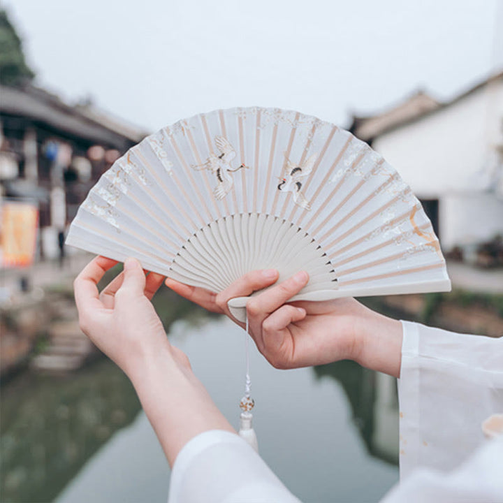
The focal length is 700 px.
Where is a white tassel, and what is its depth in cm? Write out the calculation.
Location: (248, 407)
Edges: (246, 316), (256, 452)
Size in the image = √((256 - 246)² + (452 - 316)²) = 136 px
True size ≈ 13.7 cm
Depth = focal length × true size / size in the image = 700 × 13.7 / 136 = 70.5 cm
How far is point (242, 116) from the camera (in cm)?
75.7
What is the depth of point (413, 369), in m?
0.73
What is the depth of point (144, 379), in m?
0.58
